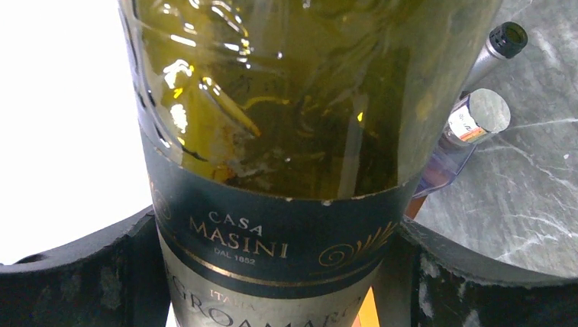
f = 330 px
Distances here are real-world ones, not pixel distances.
[INFO] spatial distance the point at 223,14 to the point at 474,264: 74 millimetres.
[INFO] the point at 46,289 camera distance: 64 millimetres.
[INFO] the point at 474,264 depth: 75 millimetres.
[INFO] depth of the point at 479,241: 416 millimetres.
[INFO] the point at 462,290 z-depth: 66 millimetres.
[INFO] est. distance the point at 462,290 to the point at 368,325: 336 millimetres.
[INFO] nearer to lens (the point at 344,17 / the point at 368,325): The point at 344,17.
